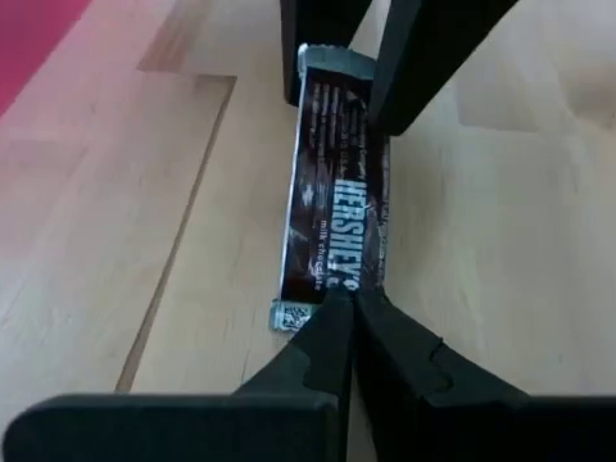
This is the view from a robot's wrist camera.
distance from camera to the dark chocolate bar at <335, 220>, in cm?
10.5 cm
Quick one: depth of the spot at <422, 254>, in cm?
11.3 cm
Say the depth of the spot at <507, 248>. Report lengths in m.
0.114 m
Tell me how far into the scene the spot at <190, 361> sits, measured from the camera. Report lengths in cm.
9.8 cm
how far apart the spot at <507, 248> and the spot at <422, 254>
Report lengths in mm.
24 mm
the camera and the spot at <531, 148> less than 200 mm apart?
yes
